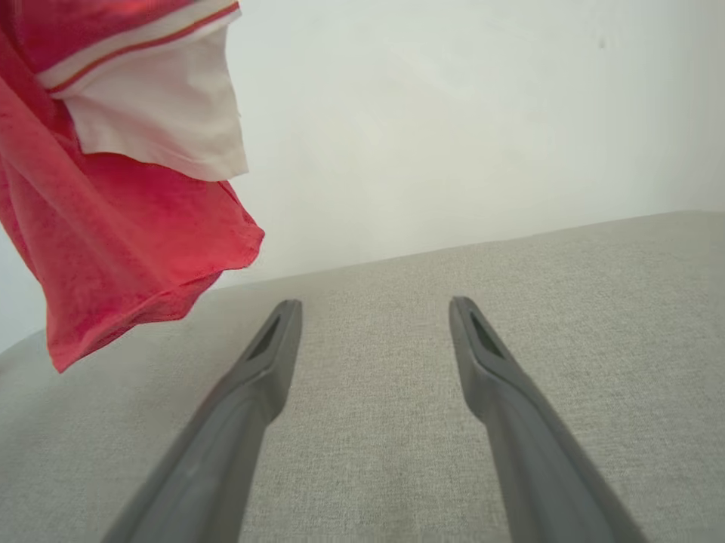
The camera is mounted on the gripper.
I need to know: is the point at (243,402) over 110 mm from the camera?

no

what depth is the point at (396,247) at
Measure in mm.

670 mm

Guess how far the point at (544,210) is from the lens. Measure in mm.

605 mm

